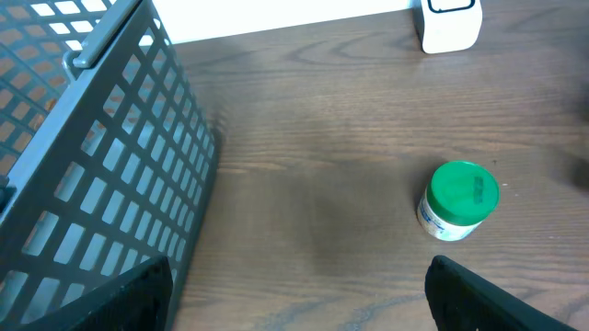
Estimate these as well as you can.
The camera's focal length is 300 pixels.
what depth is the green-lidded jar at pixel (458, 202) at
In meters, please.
I'd say 0.296 m.
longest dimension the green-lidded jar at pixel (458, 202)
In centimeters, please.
9.8 cm.
